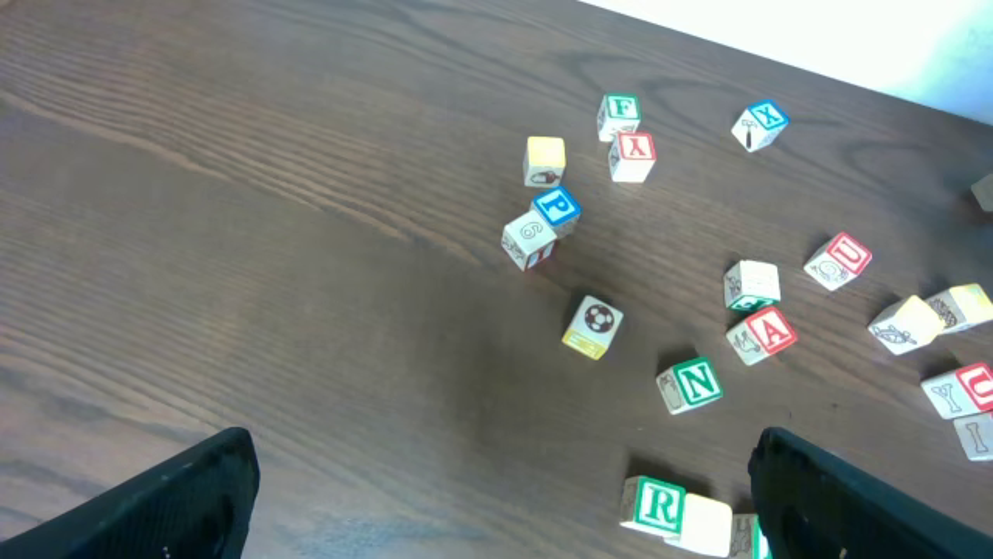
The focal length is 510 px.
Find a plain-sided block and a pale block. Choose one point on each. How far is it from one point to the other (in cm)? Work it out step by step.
Plain-sided block: pixel (908, 325), depth ≈ 37.7 cm
Pale block: pixel (529, 235), depth ≈ 38.1 cm
Gap across the image ≈ 29.5 cm
Depth gap = 38.1 − 37.7 = 0.4 cm
Distance = √(gap across the image² + depth gap²) = √(29.5² + 0.4²) = 29.5 cm
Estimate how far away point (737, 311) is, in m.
0.403
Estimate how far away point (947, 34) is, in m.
0.471
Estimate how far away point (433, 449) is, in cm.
33.8
